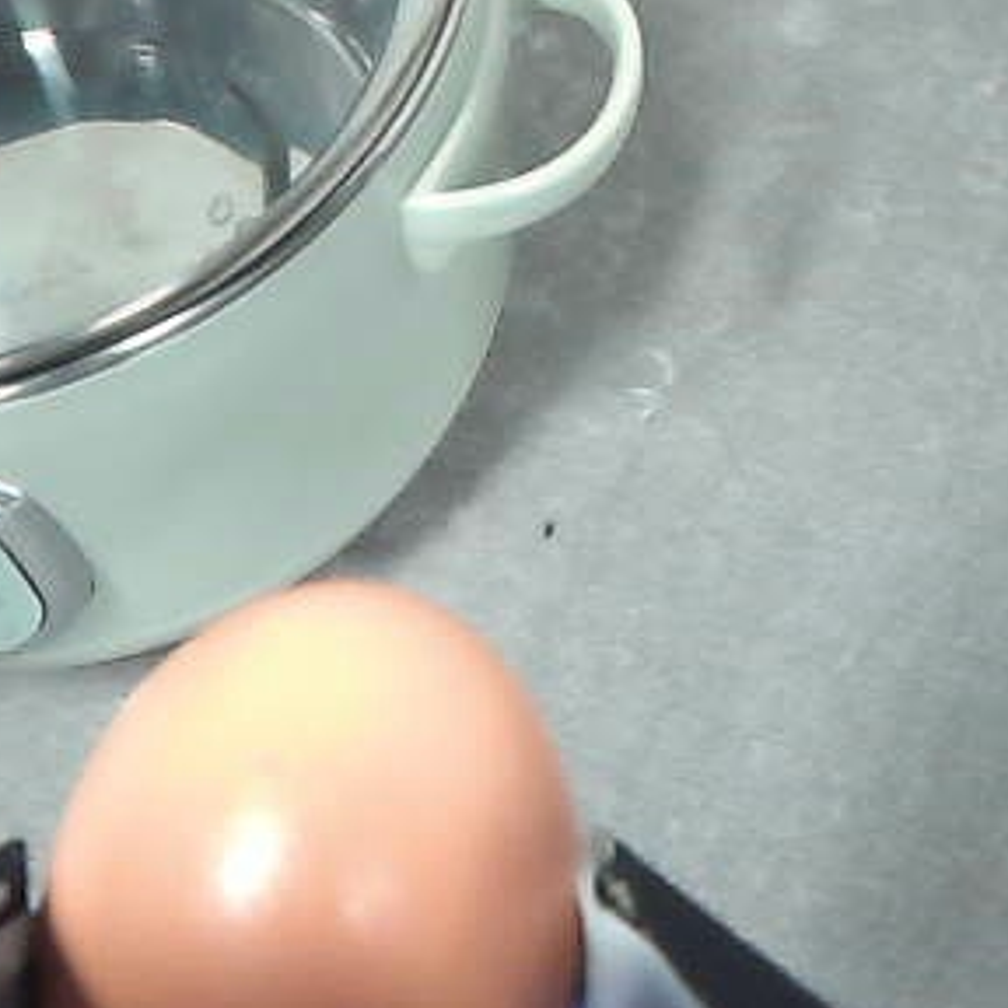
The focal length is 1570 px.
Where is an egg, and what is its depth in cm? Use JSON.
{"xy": [306, 929], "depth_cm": 10.5}
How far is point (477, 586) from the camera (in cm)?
41.0
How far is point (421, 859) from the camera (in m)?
0.107
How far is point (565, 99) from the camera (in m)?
0.479
